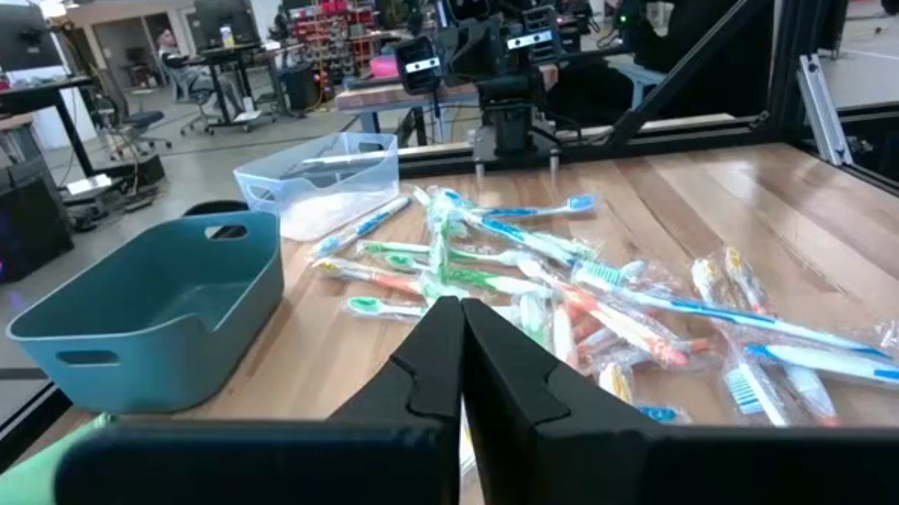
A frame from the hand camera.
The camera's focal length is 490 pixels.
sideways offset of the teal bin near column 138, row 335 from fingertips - 7 in to the left
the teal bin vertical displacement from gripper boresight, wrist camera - 4 in down
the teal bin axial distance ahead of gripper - 7 in
